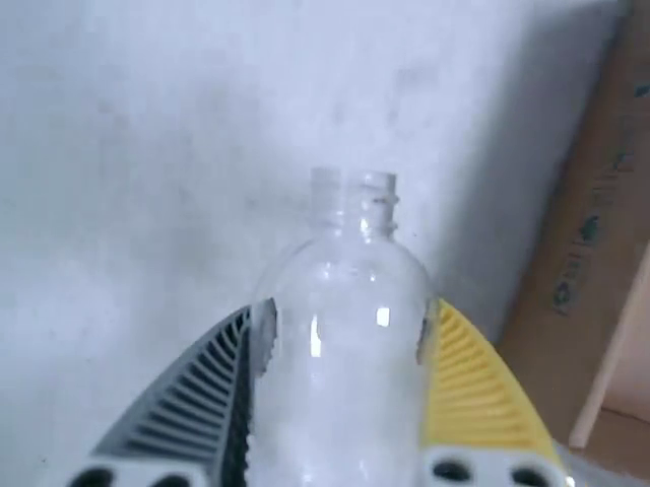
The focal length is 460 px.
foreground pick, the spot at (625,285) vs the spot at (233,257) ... the spot at (625,285)
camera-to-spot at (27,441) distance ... 16.3 centimetres
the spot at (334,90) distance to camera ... 17.5 centimetres
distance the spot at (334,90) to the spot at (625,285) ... 11.6 centimetres
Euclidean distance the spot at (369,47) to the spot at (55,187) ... 12.8 centimetres
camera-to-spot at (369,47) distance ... 17.7 centimetres
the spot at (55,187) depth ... 16.7 centimetres
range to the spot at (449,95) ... 17.9 centimetres
